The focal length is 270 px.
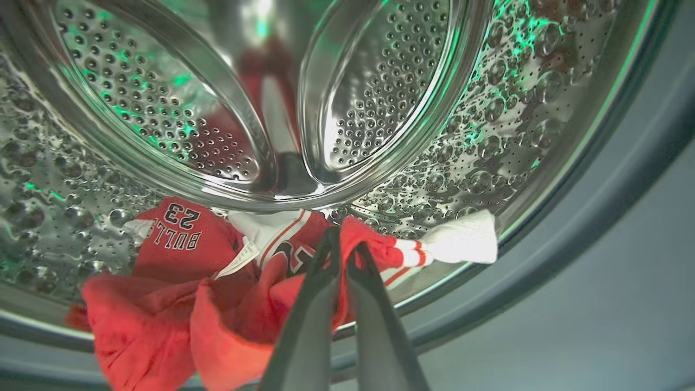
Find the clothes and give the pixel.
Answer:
(162, 282)

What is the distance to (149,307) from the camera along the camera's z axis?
14.2 centimetres

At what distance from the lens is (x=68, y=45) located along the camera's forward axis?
248mm

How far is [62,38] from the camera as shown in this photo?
0.243 m
